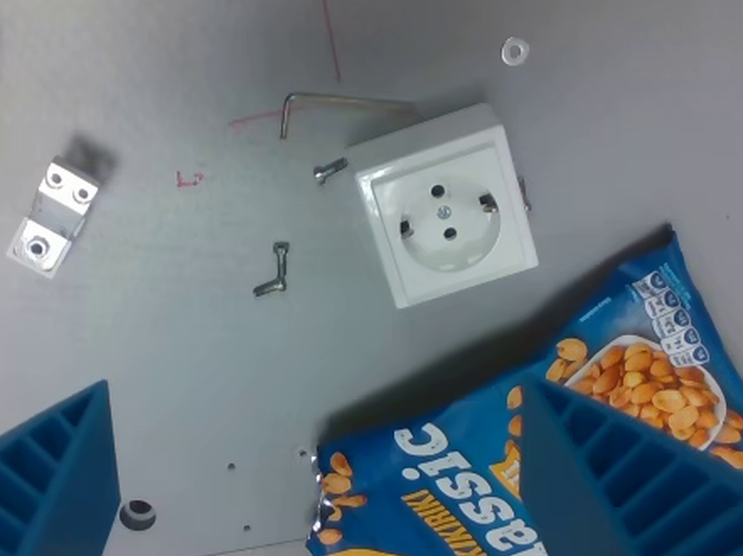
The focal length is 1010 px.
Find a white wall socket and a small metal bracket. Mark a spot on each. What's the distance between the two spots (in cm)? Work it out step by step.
White wall socket: pixel (443, 201), depth ≈ 52.1 cm
Small metal bracket: pixel (64, 196), depth ≈ 53.9 cm
Gap across the image ≈ 19.8 cm
Depth gap = 53.9 − 52.1 = 1.8 cm
Distance = √(gap across the image² + depth gap²) = √(19.8² + 1.8²) = 19.9 cm
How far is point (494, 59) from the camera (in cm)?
54.4
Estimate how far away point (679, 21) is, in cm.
53.7
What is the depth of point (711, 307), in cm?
60.6
